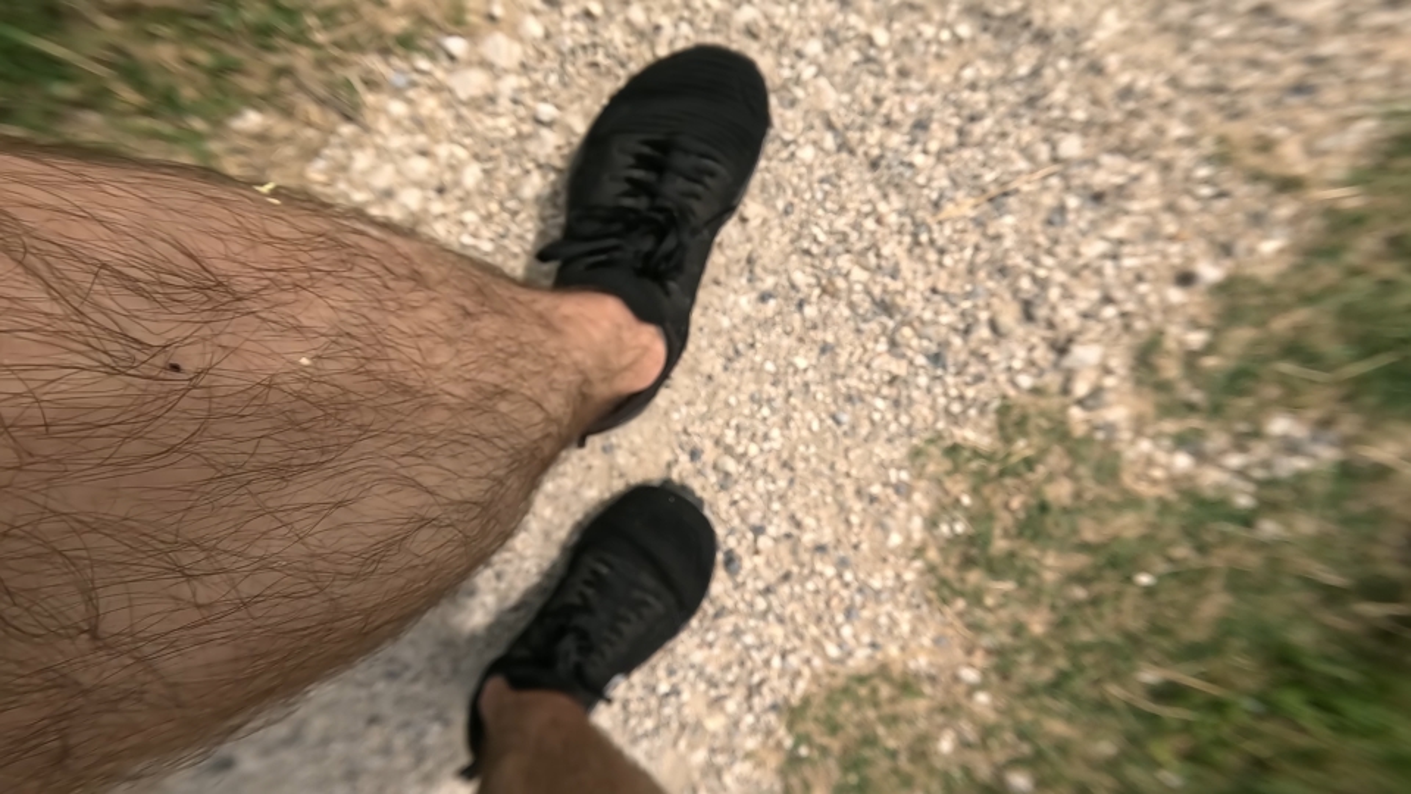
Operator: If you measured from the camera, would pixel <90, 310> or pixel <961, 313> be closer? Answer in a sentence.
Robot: Of pixel <90, 310> and pixel <961, 313>, nearest the camera position is pixel <90, 310>.
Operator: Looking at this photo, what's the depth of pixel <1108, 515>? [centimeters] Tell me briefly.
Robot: The depth of pixel <1108, 515> is 59.0 centimeters.
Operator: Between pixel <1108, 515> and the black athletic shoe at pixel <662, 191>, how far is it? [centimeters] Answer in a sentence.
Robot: A straight line from the black athletic shoe at pixel <662, 191> to pixel <1108, 515> would be 37.2 centimeters long.
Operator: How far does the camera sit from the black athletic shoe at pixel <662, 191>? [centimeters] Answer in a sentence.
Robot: The camera is separated from the black athletic shoe at pixel <662, 191> by 63.1 centimeters.
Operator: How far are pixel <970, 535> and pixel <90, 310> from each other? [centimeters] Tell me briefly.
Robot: Pixel <970, 535> and pixel <90, 310> are 50.9 centimeters apart.
